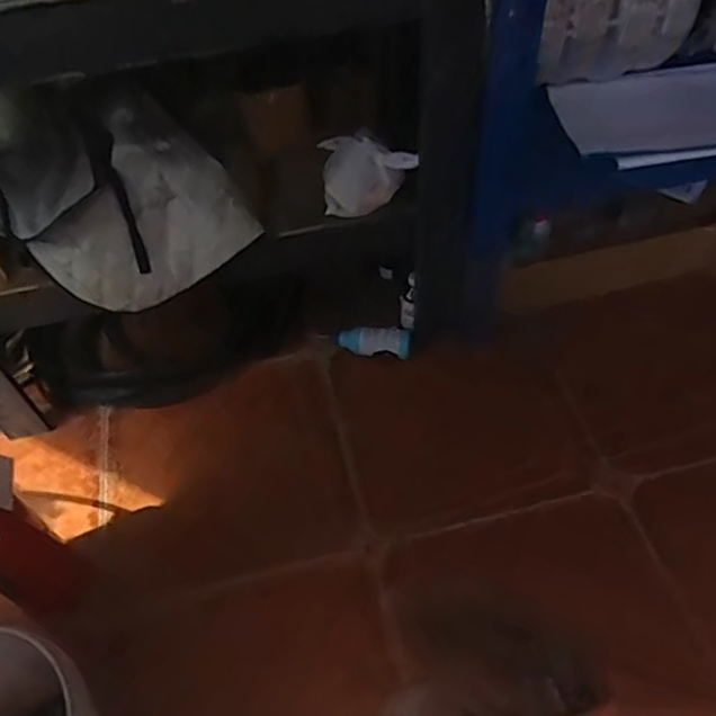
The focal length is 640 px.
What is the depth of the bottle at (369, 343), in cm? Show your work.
Opposite edges: (335, 338), (410, 343)
True size ≈ 17.4 cm
Size in pixels = sqrt((410 - 335)^2 + (343 - 338)^2) = 75 px
Distance from the camera = focal length * true size / size in pixels = 640 * 17.4 / 75 = 148.5 cm
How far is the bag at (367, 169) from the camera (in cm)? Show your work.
Opposite edges: (324, 165), (418, 165)
True size ≈ 17.4 cm
Size in pixels = 418 - 324 = 94 px
Distance from the camera = focal length * true size / size in pixels = 640 * 17.4 / 94 = 118.5 cm
